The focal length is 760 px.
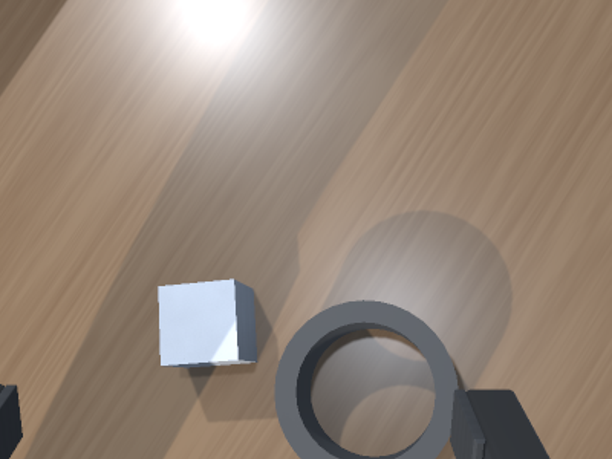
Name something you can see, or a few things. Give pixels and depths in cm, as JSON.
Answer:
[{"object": "cube", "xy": [207, 325], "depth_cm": 43.8}]

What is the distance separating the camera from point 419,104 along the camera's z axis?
0.491 meters

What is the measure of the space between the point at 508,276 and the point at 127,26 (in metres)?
0.314

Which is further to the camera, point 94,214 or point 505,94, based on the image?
point 94,214

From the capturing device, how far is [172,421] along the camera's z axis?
0.478 m

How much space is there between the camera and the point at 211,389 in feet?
1.567

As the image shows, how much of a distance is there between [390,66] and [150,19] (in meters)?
0.176

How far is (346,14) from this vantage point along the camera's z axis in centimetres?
51.3

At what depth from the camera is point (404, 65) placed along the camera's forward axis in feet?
1.635

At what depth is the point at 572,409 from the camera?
1.439ft

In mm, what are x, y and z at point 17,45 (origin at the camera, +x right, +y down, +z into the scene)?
(-211, -135, 554)

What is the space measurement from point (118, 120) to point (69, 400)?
7.57 inches

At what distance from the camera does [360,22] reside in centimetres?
51.0

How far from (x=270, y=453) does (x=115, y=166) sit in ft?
0.718

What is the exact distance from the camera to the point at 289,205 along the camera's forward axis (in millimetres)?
493

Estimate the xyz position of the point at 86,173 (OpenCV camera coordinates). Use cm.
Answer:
(-15.2, -3.9, 52.3)
